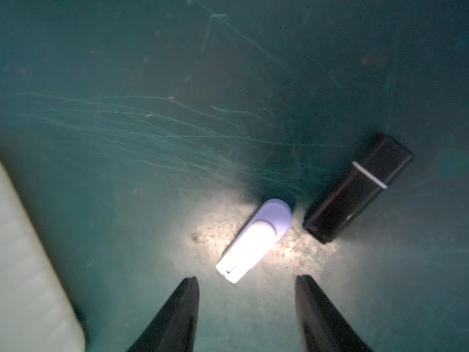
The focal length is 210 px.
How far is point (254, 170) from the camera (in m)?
0.120
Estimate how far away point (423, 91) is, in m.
0.091
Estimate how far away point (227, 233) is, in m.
0.134
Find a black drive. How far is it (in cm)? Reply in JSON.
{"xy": [359, 188], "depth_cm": 9.9}
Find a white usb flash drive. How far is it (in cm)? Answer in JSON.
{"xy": [253, 241], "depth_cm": 12.1}
